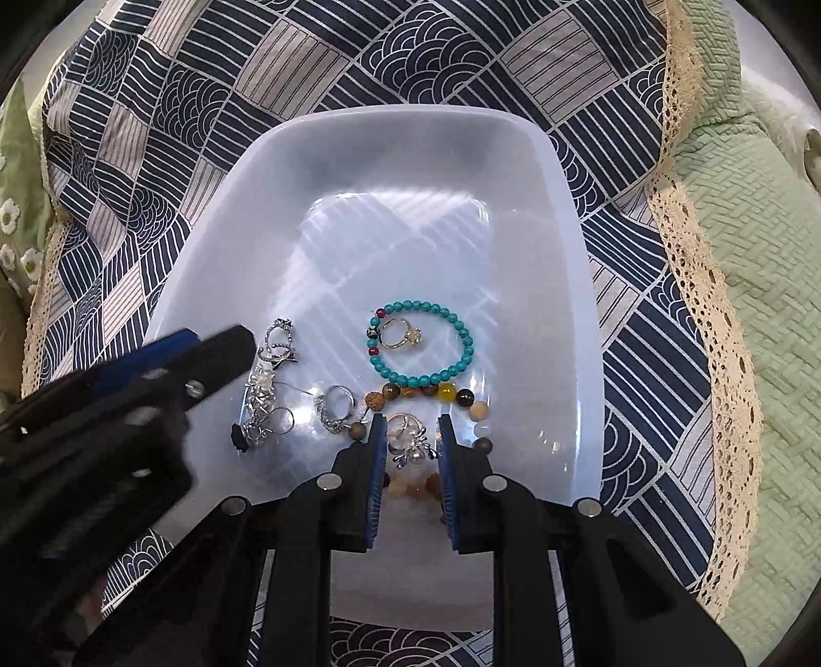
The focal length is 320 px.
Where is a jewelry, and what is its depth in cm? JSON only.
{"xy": [397, 307], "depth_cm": 19.1}
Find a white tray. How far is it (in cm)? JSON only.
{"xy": [346, 214], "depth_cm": 23.2}
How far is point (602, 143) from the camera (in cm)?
17.4
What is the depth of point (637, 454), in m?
0.127
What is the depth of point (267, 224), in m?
0.200
